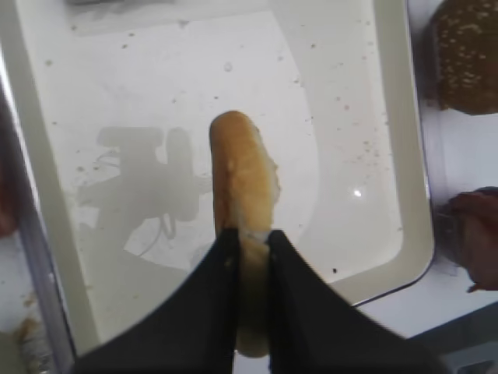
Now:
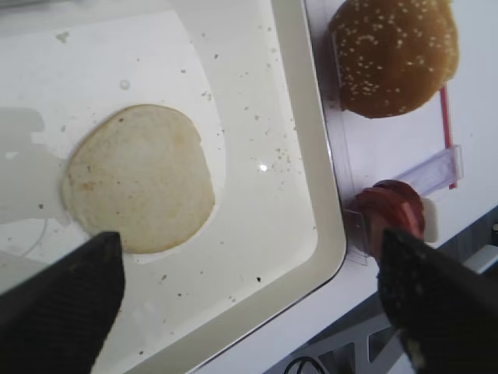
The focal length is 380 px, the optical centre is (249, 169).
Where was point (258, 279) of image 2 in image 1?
[334, 270]
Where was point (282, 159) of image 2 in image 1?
[369, 152]
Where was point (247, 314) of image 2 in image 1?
hidden
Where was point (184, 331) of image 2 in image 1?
hidden
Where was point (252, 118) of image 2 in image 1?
[342, 108]
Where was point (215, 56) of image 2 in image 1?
[312, 46]
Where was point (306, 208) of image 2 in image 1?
[393, 206]
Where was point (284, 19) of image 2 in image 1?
[383, 12]
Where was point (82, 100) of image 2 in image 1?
[191, 78]
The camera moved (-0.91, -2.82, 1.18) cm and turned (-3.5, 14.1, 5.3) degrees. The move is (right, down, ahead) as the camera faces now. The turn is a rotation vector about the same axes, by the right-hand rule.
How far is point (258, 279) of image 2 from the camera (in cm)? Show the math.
Same point in image 1: (334, 270)
Lens distortion: small
Corrected for the turn = (334, 270) rotated by (3.5, -14.1, -5.3) degrees = (246, 239)
Parallax in y = 239 - 279 = -40 px
Pixels from centre = 239 - 169 = 70 px
Depth = (focal length * move down - pixels from centre * move ahead) / parallax = (380 * (-2.82) - 70 * 1.18) / (-40) = (-1071.6 - 82.6) / (-40) = -1154.2 / (-40) = 28.9 cm
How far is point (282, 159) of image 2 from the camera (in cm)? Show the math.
Same point in image 1: (369, 152)
Lens distortion: small
Corrected for the turn = (369, 152) rotated by (3.5, -14.1, -5.3) degrees = (269, 123)
Parallax in y = 123 - 159 = -36 px
Pixels from centre = 123 - 169 = -46 px
Depth = (focal length * move down - pixels from centre * move ahead) / parallax = (380 * (-2.82) - (-46) * 1.18) / (-36) = (-1071.6 - (-54.28)) / (-36) = -1017.32 / (-36) = 28.3 cm
